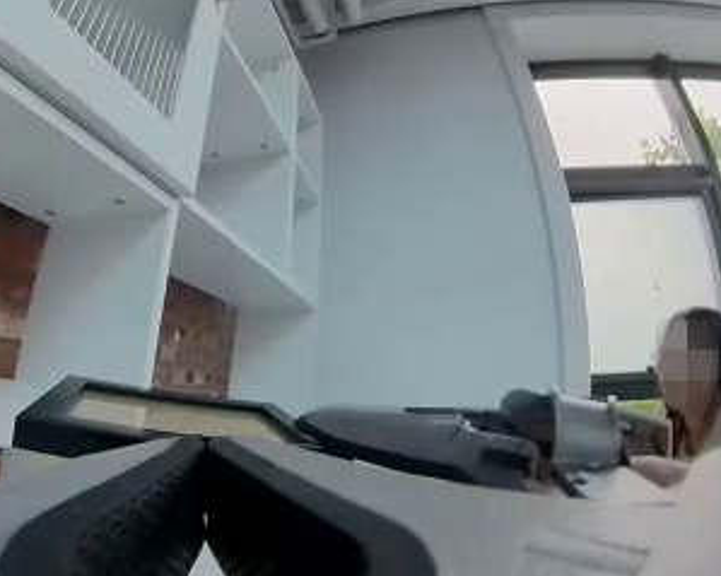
In camera coordinates, the spot at pixel (150, 475) has a depth of 7.3 centimeters.
The depth of the spot at pixel (358, 365) is 123.3 centimeters.
Of the spot at pixel (420, 468) and the spot at pixel (160, 196), the one in front from the camera's view is the spot at pixel (420, 468).
The depth of the spot at pixel (408, 210) is 135.1 centimeters.
The vector from the spot at pixel (189, 475) to the spot at pixel (160, 196) has a length of 32.1 centimeters.
distance from the spot at pixel (358, 365) to the spot at pixel (420, 468) is roughly 109.0 centimeters
